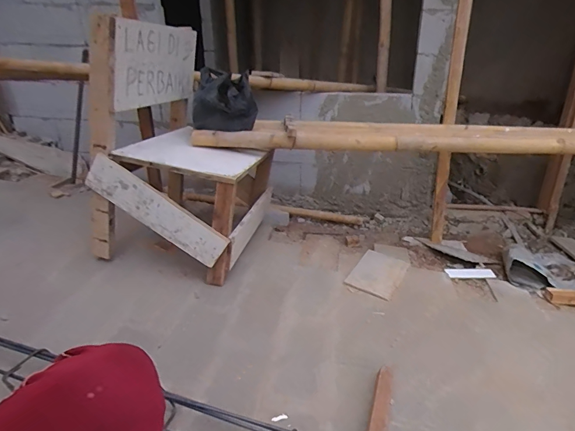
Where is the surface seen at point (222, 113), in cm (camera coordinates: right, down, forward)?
(-22.0, -34.9, 133.9)

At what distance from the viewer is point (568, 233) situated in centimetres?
200.0

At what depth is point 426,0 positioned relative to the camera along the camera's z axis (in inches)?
70.47

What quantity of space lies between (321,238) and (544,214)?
130.6cm

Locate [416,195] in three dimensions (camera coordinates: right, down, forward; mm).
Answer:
(746, -117, 2167)

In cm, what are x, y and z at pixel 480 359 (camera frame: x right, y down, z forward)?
(54.8, 40.7, 104.9)

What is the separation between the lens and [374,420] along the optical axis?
82.7 centimetres

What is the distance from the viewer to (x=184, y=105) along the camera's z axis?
5.211 ft

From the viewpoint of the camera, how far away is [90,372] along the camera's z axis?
0.394m

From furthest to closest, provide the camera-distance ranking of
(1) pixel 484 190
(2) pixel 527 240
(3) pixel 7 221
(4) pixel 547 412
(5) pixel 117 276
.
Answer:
(1) pixel 484 190 > (2) pixel 527 240 > (3) pixel 7 221 > (5) pixel 117 276 > (4) pixel 547 412

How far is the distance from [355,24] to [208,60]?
3.358ft

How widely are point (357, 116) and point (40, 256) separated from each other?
1528 millimetres

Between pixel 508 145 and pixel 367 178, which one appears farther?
pixel 367 178

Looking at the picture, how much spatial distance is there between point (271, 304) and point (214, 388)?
0.330m

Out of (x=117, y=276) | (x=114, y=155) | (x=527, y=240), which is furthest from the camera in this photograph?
(x=527, y=240)

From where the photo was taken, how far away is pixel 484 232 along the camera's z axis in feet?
6.742

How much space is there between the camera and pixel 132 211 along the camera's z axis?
1219 mm

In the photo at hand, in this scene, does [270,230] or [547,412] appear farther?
[270,230]

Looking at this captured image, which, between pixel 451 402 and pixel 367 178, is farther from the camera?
pixel 367 178

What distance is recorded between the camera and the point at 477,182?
8.531 feet

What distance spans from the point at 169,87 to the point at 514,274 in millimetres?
1518

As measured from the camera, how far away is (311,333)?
111.9cm

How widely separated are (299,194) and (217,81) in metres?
0.944
